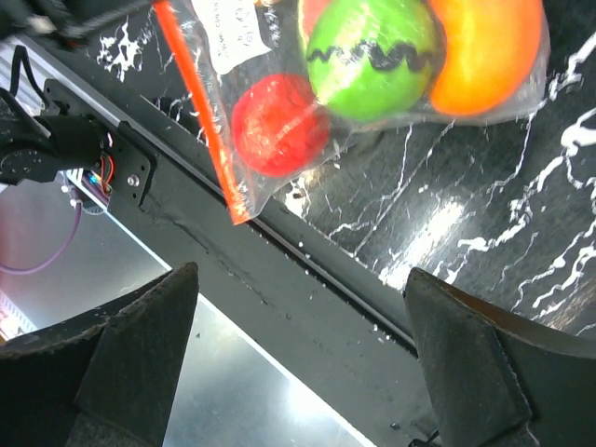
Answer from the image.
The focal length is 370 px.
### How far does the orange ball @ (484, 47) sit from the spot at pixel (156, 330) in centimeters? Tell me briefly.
Roughly 21.4 cm.

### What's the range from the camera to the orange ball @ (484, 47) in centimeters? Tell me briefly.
Maybe 19.9 cm.

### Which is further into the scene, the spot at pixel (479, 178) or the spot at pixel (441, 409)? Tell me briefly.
I'd go with the spot at pixel (479, 178).

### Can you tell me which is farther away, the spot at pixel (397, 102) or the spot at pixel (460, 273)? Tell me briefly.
The spot at pixel (460, 273) is more distant.

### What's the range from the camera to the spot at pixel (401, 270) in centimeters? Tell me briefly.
The camera is 32.9 cm from the spot at pixel (401, 270).

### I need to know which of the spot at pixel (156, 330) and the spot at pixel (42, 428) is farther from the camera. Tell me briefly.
The farther one is the spot at pixel (156, 330).

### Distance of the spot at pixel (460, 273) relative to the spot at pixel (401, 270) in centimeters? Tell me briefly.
I'd say 4.9 cm.

